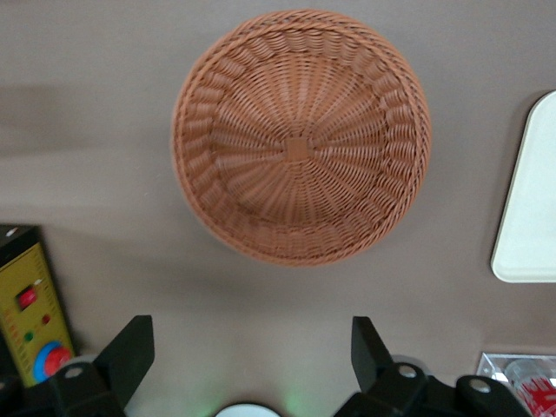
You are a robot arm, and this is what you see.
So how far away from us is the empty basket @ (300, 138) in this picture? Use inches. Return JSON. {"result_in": 16.2}
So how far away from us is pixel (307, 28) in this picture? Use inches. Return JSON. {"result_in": 13.1}
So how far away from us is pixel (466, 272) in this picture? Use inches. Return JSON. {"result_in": 19.5}
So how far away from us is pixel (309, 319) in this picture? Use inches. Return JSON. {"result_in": 21.4}
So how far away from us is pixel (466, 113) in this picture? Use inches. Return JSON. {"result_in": 16.1}
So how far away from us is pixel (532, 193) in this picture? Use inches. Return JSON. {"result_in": 17.4}
